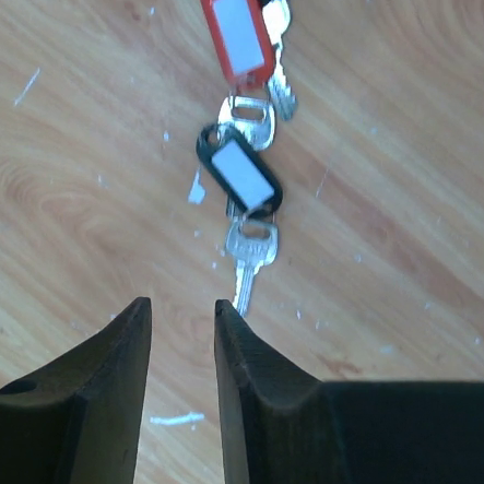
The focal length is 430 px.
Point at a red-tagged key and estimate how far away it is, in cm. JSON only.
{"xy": [233, 15], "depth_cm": 16.6}
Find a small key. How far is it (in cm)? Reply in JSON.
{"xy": [252, 254], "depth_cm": 20.3}
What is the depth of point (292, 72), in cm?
17.4
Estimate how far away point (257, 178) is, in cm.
18.7
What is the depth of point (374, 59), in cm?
16.7
